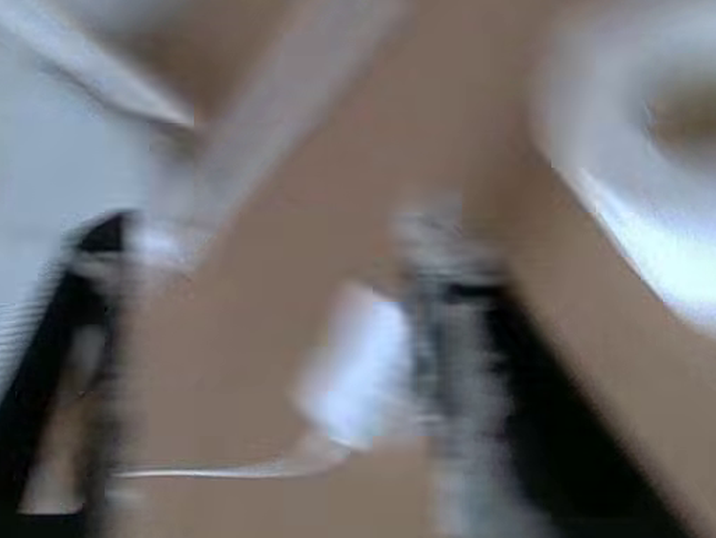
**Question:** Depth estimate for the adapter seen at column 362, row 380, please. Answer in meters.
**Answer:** approx. 0.391 m

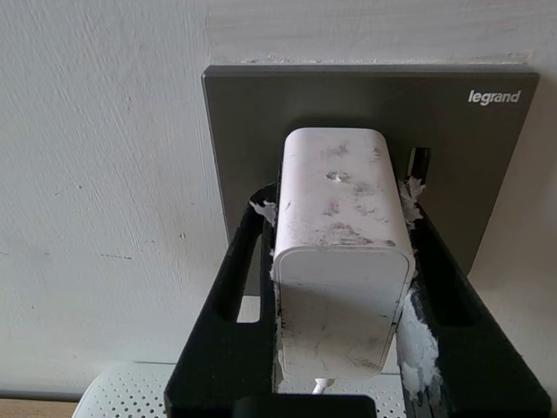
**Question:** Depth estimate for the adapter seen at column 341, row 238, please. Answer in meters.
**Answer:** approx. 0.085 m

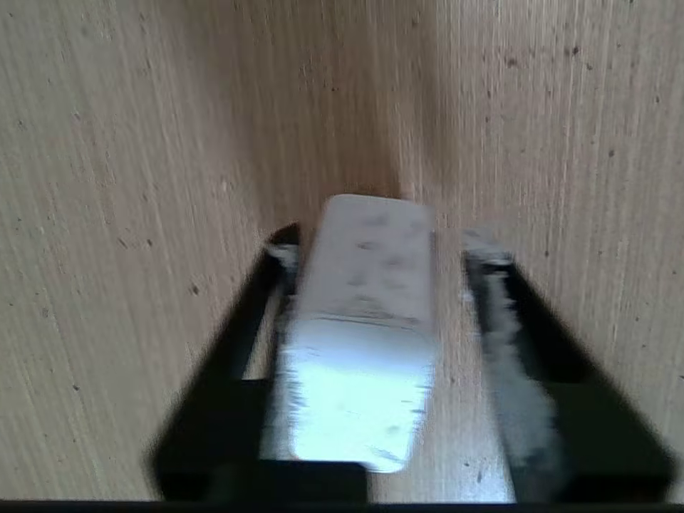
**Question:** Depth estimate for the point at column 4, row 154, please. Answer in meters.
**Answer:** approx. 0.152 m

